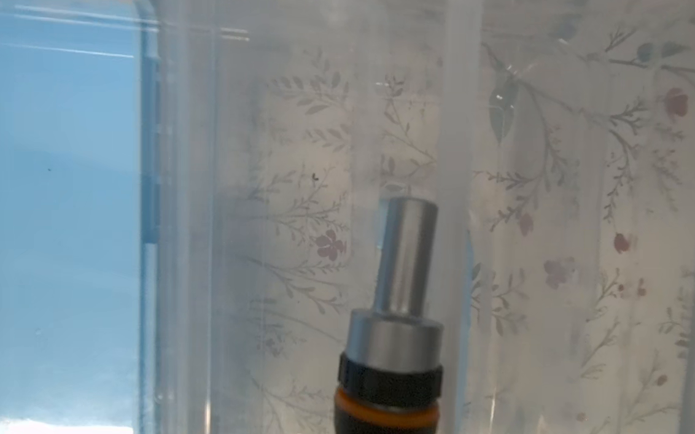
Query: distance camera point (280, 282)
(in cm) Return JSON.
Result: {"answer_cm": 21.2}
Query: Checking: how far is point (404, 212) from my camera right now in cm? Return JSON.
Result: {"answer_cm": 9.4}
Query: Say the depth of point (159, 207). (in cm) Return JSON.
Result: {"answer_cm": 20.6}
